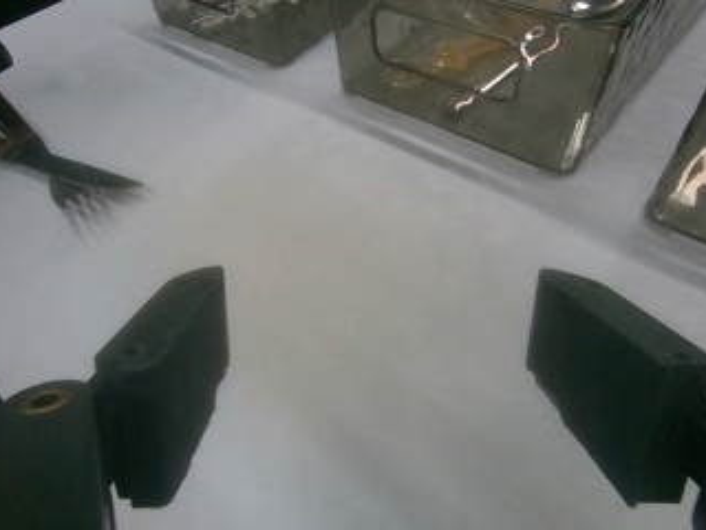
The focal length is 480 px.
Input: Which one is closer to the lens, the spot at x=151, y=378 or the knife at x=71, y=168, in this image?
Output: The spot at x=151, y=378
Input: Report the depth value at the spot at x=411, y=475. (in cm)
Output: 16.4 centimeters
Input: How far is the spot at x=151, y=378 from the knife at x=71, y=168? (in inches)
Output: 10.6 inches
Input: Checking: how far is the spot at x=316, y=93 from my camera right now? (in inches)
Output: 12.1 inches
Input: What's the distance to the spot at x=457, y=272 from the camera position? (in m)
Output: 0.213 meters
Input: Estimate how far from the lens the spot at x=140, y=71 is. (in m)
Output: 0.345 meters
